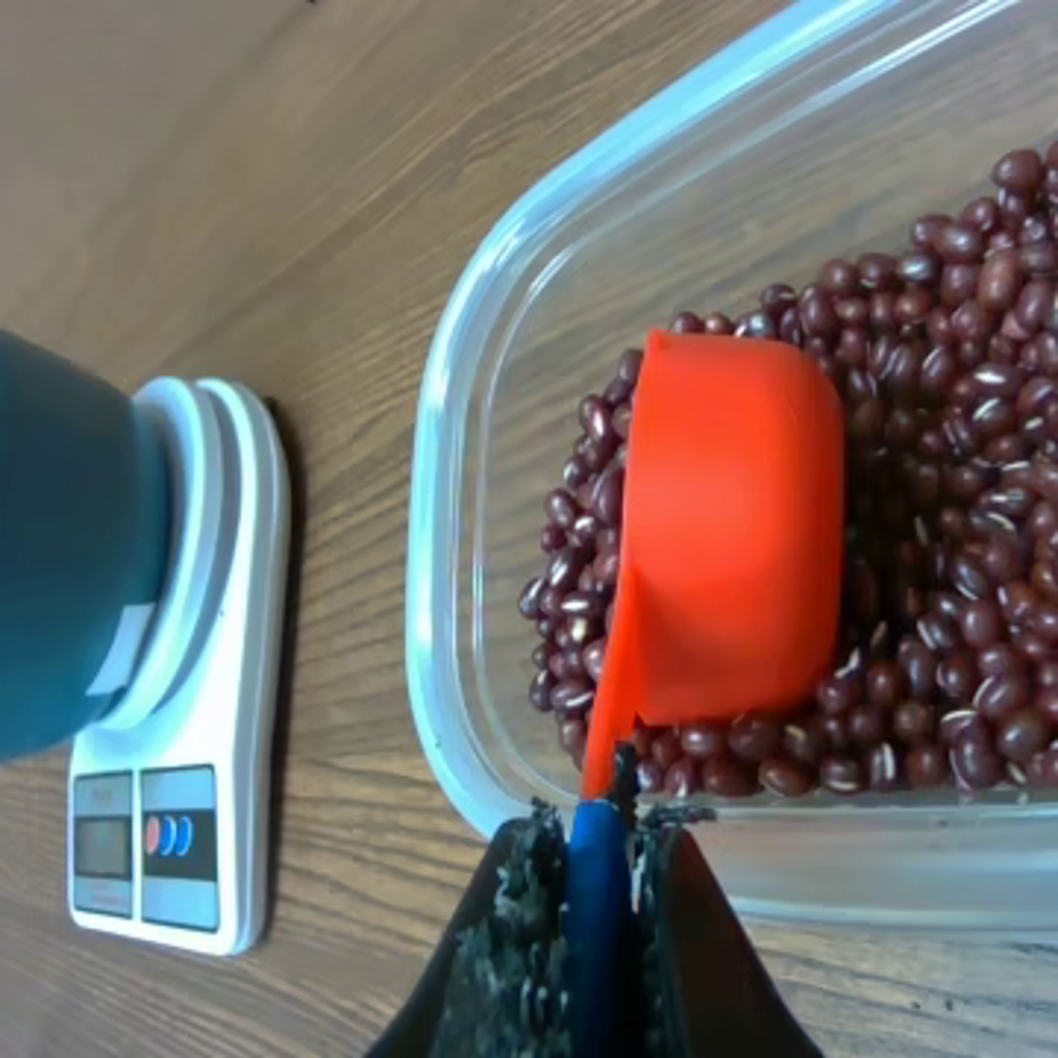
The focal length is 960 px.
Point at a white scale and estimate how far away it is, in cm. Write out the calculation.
Position in the image: (168, 777)
Edges: (161, 941), (194, 384)
Size in pixels = sqrt((194 - 161)^2 + (941 - 384)^2) = 558 px
Real size: about 20.4 cm
Depth = focal length * real size / size in pixels = 960 * 20.4 / 558 = 35.1 cm
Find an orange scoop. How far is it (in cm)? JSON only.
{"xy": [724, 630], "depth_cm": 12.9}
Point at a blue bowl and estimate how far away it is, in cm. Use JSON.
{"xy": [19, 577], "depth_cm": 29.2}
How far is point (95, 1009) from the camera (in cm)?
40.3
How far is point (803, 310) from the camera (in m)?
0.175
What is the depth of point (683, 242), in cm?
16.8
